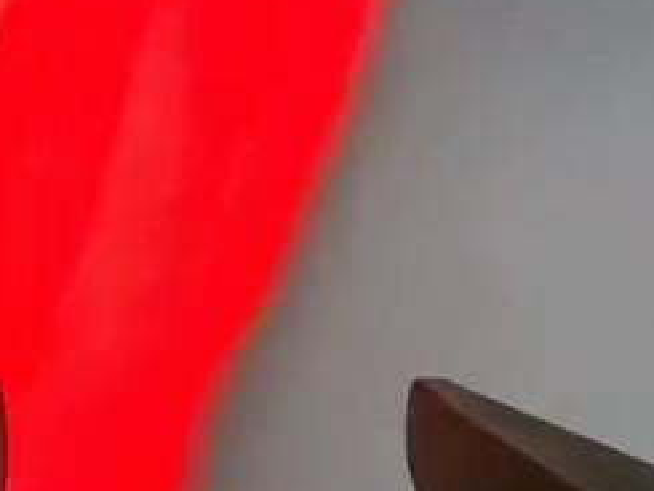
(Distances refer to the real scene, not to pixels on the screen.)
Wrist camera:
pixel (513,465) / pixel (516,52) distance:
5.6 inches
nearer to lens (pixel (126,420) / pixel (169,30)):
Pixel (126,420)
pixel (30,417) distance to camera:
6.5 inches
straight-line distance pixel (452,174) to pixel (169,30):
2.8 inches
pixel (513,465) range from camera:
3.4 inches
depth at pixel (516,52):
8.3 inches
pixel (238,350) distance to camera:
7.0 inches
